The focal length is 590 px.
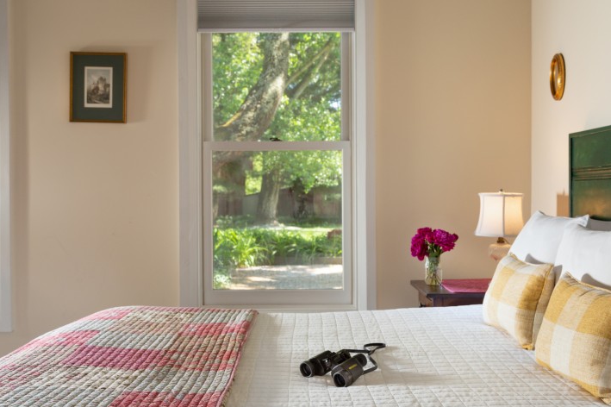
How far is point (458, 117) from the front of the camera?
3.33m

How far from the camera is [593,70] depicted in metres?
2.54

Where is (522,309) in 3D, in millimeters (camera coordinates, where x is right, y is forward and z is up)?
(697, 1897, -341)

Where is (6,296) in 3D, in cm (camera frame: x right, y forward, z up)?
(-166, 335, -51)

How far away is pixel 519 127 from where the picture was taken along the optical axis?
3329 millimetres

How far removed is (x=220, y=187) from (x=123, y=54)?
3.02ft

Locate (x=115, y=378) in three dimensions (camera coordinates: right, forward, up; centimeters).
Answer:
(-47, 150, -44)

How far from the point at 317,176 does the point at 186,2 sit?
1.23m

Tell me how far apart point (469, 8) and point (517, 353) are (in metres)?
2.18

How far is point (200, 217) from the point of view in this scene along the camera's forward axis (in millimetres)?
3455

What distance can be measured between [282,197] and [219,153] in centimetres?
45

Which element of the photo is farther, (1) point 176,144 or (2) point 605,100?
(1) point 176,144

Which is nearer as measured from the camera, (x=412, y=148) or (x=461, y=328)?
(x=461, y=328)

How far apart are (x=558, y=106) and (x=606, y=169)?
0.72 meters

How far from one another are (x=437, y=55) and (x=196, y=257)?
5.83 feet

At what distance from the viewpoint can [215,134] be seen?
3.52 metres

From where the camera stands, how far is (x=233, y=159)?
3.51 meters

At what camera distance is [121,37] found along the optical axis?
11.0ft

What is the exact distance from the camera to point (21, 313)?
11.1ft

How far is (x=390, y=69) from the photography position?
3.32 metres

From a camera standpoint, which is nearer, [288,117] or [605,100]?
[605,100]
